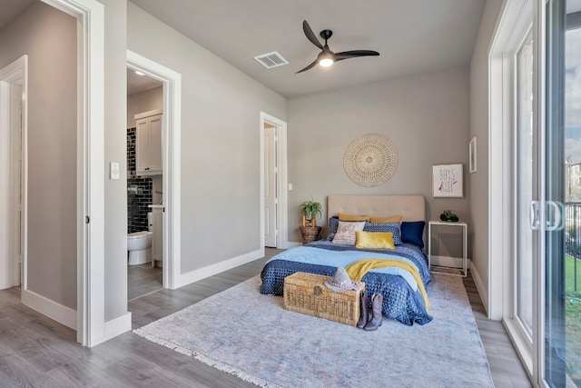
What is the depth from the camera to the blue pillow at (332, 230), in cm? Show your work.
Edges: (334, 216), (331, 241)
Actual size across the line of sight ≈ 39.2 cm
Size in the image = sqrt((334 - 331)^2 + (241 - 216)^2) = 25 px
Focal length ≈ 290 px
Depth = focal length * actual size / size in the image = 290 * 39.2 / 25 = 454.7 cm
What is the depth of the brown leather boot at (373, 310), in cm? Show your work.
Edges: (380, 294), (370, 330)
Actual size across the line of sight ≈ 30.5 cm
Size in the image = sqrt((380 - 370)^2 + (330 - 294)^2) = 37 px
Depth = focal length * actual size / size in the image = 290 * 30.5 / 37 = 239.1 cm
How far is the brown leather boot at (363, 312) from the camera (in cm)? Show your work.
Edges: (366, 291), (361, 328)
Actual size across the line of sight ≈ 30.9 cm
Size in the image = sqrt((366 - 361)^2 + (328 - 291)^2) = 37 px
Depth = focal length * actual size / size in the image = 290 * 30.9 / 37 = 242.2 cm
